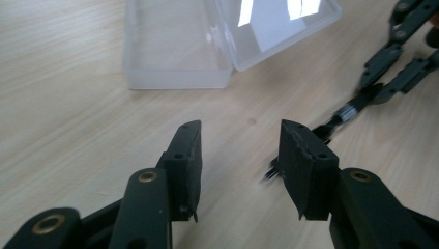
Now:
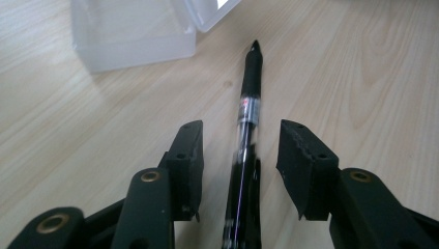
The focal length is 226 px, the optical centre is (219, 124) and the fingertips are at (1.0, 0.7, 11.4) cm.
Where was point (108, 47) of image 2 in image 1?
[149, 70]
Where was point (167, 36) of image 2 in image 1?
[205, 70]
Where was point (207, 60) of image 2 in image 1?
[236, 94]
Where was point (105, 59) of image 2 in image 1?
[144, 80]
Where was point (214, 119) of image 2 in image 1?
[236, 153]
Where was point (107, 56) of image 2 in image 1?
[147, 78]
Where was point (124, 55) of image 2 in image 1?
[164, 79]
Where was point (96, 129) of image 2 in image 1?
[130, 144]
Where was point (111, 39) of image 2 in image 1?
[151, 59]
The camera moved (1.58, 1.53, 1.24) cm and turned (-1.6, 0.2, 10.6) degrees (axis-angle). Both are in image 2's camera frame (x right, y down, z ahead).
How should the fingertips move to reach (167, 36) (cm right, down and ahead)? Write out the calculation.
Match in image 1: (205, 70)
Lens distortion: small
Corrected for the turn = (205, 70) rotated by (1.6, -0.2, -10.6) degrees = (194, 67)
Parallax in y = 67 - 36 = 31 px
Pixels from centre = 67 - 124 = -57 px
Depth = (focal length * move down - pixels from centre * move ahead) / parallax = (226 * 1.53 - (-57) * 1.24) / 31 = (345.78 - (-70.68)) / 31 = 416.46 / 31 = 13.4 cm
Right of the camera = (x - centre x) * depth / focal length = (167 - 219) * 13.4 / 226 = -3.1 cm
Down from the camera = (y - centre y) * depth / focal length = (36 - 124) * 13.4 / 226 = -5.2 cm
From the fingertips = (right, down, depth) - fingertips = (-3.1, -5.2, 13.4) - (1.0, 0.7, 11.4) = (-4.1, -5.9, 2.0) cm
Is that point where the fingertips would close? no
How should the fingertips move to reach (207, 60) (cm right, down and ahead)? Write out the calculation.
Match in image 1: (236, 94)
Lens distortion: small
Corrected for the turn = (236, 94) rotated by (1.6, -0.2, -10.6) degrees = (229, 85)
Parallax in y = 85 - 60 = 25 px
Pixels from centre = 85 - 124 = -39 px
Depth = (focal length * move down - pixels from centre * move ahead) / parallax = (226 * 1.53 - (-39) * 1.24) / 25 = (345.78 - (-48.36)) / 25 = 394.14 / 25 = 15.8 cm
Right of the camera = (x - centre x) * depth / focal length = (207 - 219) * 15.8 / 226 = -0.8 cm
Down from the camera = (y - centre y) * depth / focal length = (60 - 124) * 15.8 / 226 = -4.5 cm
From the fingertips = (right, down, depth) - fingertips = (-0.8, -4.5, 15.8) - (1.0, 0.7, 11.4) = (-1.8, -5.2, 4.4) cm
Is that point where the fingertips would close? no
